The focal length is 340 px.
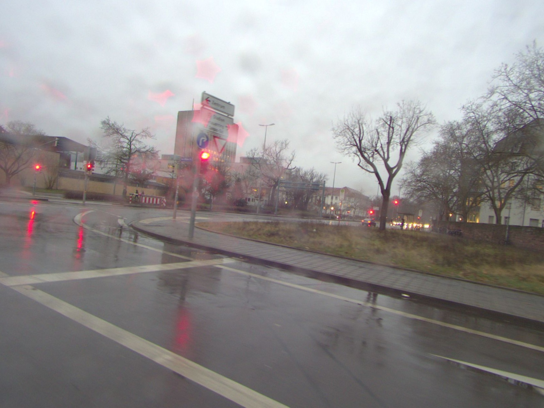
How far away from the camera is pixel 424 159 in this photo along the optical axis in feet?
179

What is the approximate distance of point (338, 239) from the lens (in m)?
14.8

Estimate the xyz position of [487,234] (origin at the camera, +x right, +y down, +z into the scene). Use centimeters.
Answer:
(2670, 361, 4186)

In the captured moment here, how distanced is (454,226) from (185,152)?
52.4 m

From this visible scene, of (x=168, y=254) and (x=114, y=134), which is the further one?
(x=114, y=134)

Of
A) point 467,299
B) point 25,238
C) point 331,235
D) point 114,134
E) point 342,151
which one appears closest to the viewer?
point 467,299

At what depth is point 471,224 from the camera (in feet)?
154

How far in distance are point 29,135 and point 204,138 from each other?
38.6 meters

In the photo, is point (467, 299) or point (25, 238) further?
point (25, 238)

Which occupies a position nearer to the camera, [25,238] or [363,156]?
[25,238]

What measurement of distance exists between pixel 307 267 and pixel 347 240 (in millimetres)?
6052

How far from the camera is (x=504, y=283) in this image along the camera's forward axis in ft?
31.5

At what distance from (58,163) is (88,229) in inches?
1580

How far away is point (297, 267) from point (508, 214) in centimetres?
6705

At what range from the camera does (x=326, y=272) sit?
29.2 ft

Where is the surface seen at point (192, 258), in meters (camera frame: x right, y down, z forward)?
(-2.10, 1.41, 8.87)

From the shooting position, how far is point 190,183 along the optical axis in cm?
1271

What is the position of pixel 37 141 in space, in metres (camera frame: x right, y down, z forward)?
(-27.95, -7.14, 39.81)

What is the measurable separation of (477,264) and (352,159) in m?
17.2

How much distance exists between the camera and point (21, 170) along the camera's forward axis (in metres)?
50.2

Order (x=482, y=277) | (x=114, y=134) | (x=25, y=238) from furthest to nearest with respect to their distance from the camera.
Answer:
(x=114, y=134)
(x=482, y=277)
(x=25, y=238)

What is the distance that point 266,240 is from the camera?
13610 mm

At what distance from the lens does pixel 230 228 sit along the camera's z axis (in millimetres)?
16633
